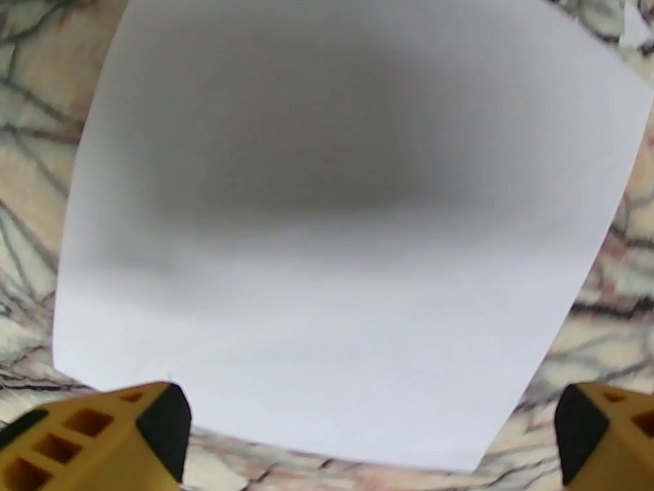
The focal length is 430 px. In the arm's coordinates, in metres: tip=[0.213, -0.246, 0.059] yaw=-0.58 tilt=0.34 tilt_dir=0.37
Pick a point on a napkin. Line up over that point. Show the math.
Napkin: at (347, 207)
Where the gripper would land: (320, 306)
Error right in the picture ≈ 0.009 m
Error up in the picture ≈ 0.034 m
Picture right, in the arm's axes = (cos(yaw), sin(yaw)) = (cos(-0.58), sin(-0.58)) = (0.836, -0.548)
Picture up, in the arm's axes = (-sin(yaw), cos(yaw)) = (0.548, 0.836)
Move = error right × picture right + error up × picture up = 0.009 × (0.836, -0.548) + 0.034 × (0.548, 0.836) = (0.026, 0.023) m
New position = tip + move = (0.213, -0.246) + (0.026, 0.023) = (0.239, -0.223) m
Distance to move = √(0.026² + 0.023²) = 0.035 m
Lined up already (within 0.02 m)? 0.035 ≥ 0.02, so no
